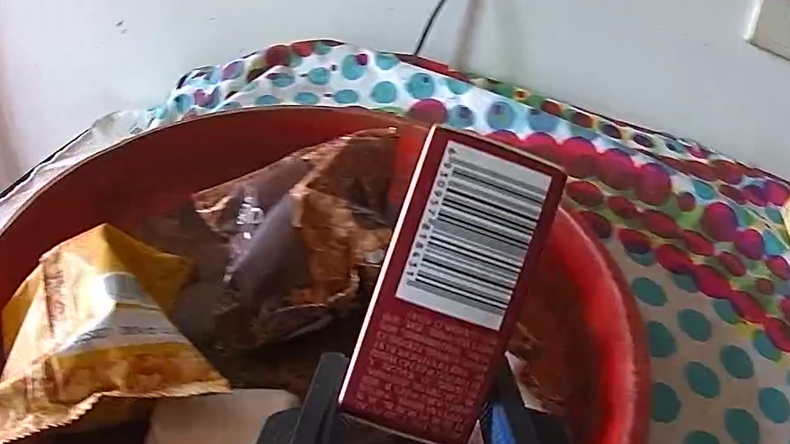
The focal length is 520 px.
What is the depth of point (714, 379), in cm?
23.5
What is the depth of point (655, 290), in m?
0.28
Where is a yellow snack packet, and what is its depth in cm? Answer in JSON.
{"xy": [87, 334], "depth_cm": 14.2}
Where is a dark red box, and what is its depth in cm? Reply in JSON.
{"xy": [479, 205], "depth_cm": 9.3}
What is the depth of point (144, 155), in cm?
29.4
